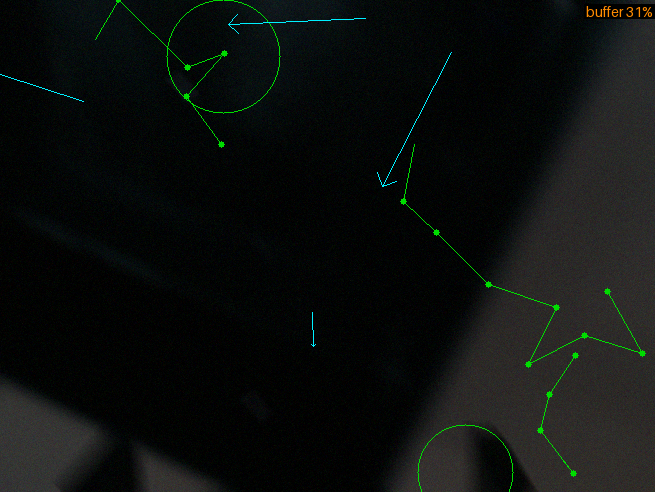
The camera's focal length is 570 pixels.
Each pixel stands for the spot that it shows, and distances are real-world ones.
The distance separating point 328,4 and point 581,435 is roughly twenty-five centimetres.
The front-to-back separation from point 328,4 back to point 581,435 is five centimetres.
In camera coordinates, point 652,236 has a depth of twenty-five centimetres.
